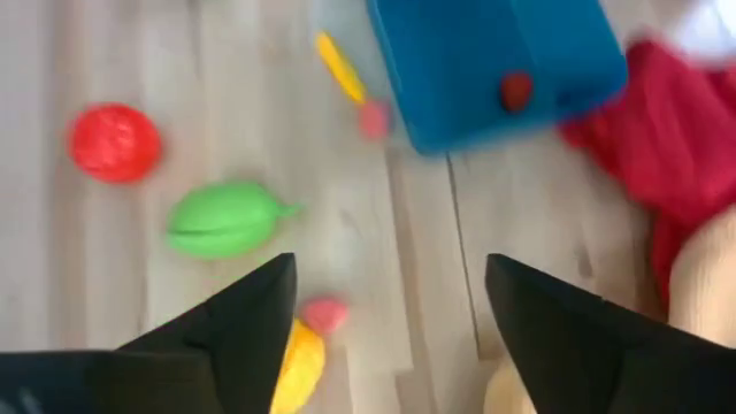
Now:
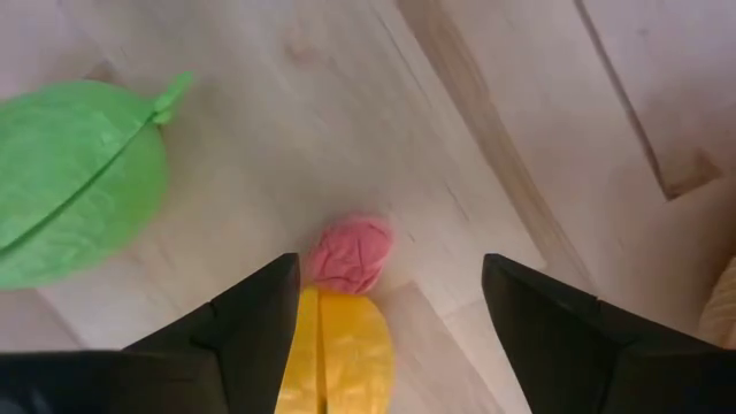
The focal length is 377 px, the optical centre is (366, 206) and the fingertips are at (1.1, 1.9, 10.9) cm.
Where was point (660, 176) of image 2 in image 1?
[478, 345]
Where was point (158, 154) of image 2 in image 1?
[271, 229]
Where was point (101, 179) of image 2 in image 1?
[250, 228]
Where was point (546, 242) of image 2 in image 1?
[417, 354]
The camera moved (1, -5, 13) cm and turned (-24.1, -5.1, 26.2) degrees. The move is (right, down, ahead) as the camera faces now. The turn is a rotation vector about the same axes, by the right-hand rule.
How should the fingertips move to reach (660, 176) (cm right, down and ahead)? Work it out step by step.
Match in image 1: (478, 345)
Lens distortion: small
With the camera's turn undone = (478, 345) rotated by (24.1, 5.1, -26.2) degrees = (525, 117)
Shift in x = 525 - 660 = -135 px
Pixels from centre = 525 - 366 = 159 px
Depth = (focal length * move right - pixels from centre * move ahead) / shift = (377 * 1 - 159 * 13) / (-135) = (377 - 2067) / (-135) = -1690 / (-135) = 12.5 cm
Right of the camera: about 9.9 cm
Down from the camera: about -1.0 cm
From the fingertips = (right, down, depth) - fingertips = (9.9, -1.0, 12.5) - (1.1, 1.9, 10.9) = (8.8, -2.9, 1.6) cm
Would the fingertips close on that exact spot? no
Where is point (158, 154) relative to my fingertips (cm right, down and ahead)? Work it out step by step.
Match in image 1: (271, 229)
Lens distortion: small
With the camera's turn undone = (271, 229) rotated by (24.1, 5.1, -26.2) degrees = (286, 106)
Shift in x = 286 - 158 = 128 px
Pixels from centre = 286 - 366 = -80 px
Depth = (focal length * move right - pixels from centre * move ahead) / shift = (377 * 1 - (-80) * 13) / 128 = (377 - (-1040)) / 128 = 1417 / 128 = 11.1 cm
Right of the camera = (x - centre x) * depth / focal length = (158 - 366) * 11.1 / 377 = -6.1 cm
Down from the camera = (y - centre y) * depth / focal length = (154 - 206) * 11.1 / 377 = -1.5 cm
From the fingertips = (right, down, depth) - fingertips = (-6.1, -1.5, 11.1) - (1.1, 1.9, 10.9) = (-7.2, -3.4, 0.2) cm
Would the fingertips close on that exact spot? no
